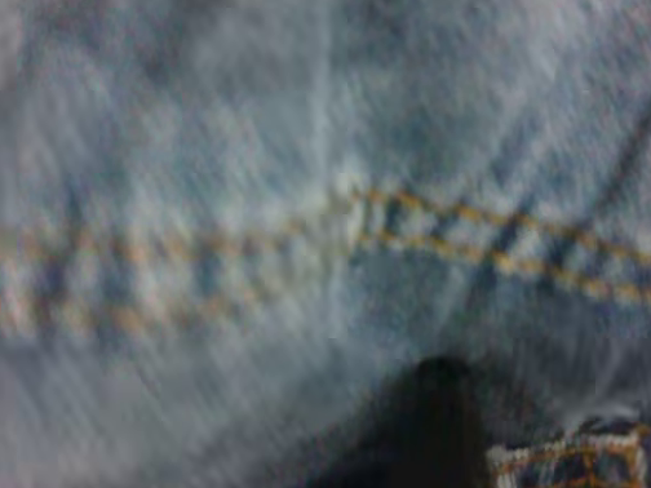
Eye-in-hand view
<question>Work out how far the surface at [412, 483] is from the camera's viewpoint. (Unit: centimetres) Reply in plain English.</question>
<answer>The distance from the camera to the surface at [412, 483] is 9.2 centimetres.</answer>
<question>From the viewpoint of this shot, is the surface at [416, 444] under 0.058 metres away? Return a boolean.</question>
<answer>false</answer>
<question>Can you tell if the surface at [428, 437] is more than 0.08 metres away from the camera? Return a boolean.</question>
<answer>true</answer>
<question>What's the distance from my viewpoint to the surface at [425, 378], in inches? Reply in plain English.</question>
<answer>Along the camera's viewing axis, the surface at [425, 378] is 4.8 inches out.</answer>
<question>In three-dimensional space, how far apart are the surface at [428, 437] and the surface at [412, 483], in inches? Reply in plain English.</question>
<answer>The surface at [428, 437] and the surface at [412, 483] sit about 0.5 inches from each other.</answer>
